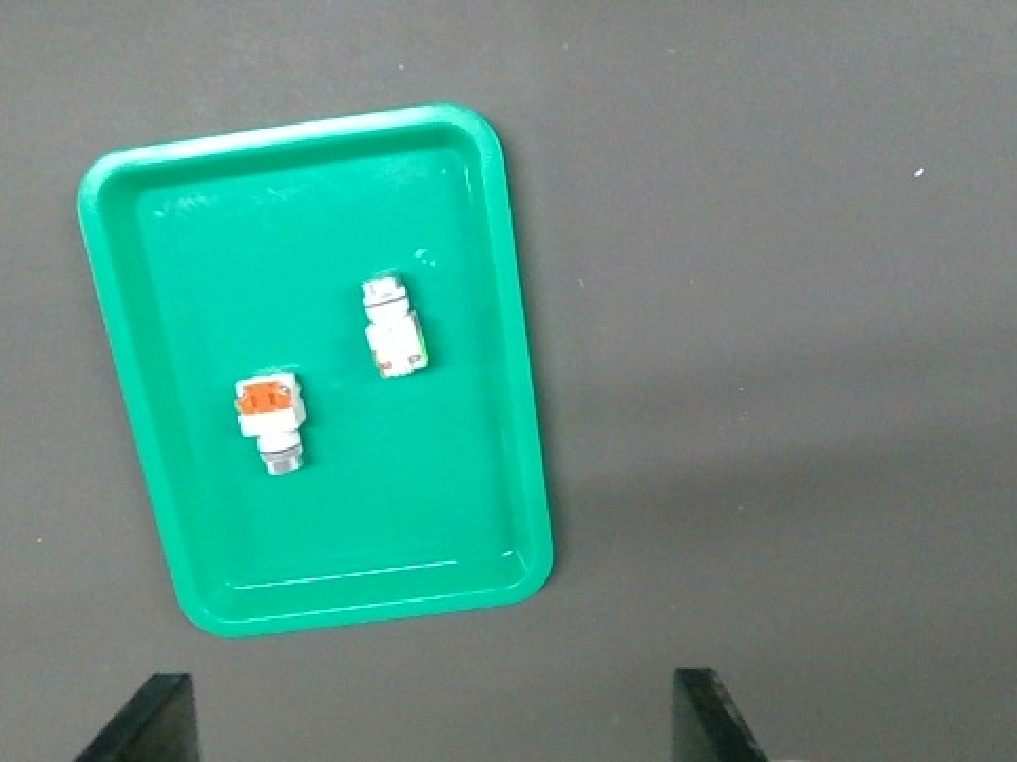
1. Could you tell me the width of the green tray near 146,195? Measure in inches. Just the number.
10.4
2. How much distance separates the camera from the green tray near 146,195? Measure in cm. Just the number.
52.0
